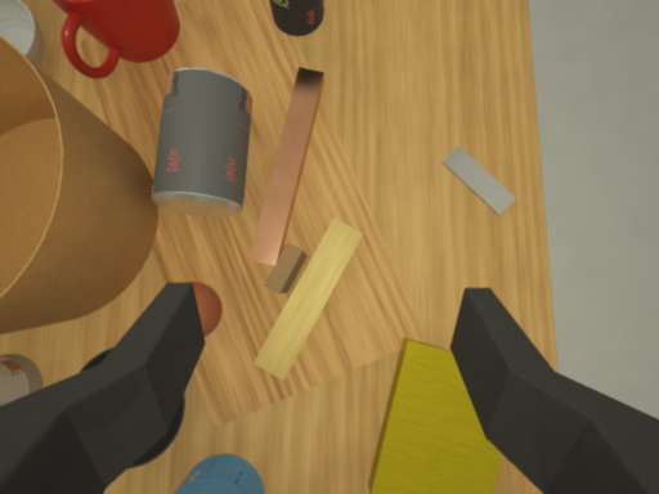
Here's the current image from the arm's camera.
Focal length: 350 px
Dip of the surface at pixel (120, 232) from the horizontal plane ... 87 degrees
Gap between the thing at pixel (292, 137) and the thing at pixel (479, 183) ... 13.1 cm
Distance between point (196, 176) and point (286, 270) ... 10.0 cm
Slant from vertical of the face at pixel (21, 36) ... 90 degrees
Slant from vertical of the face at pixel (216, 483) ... 0 degrees
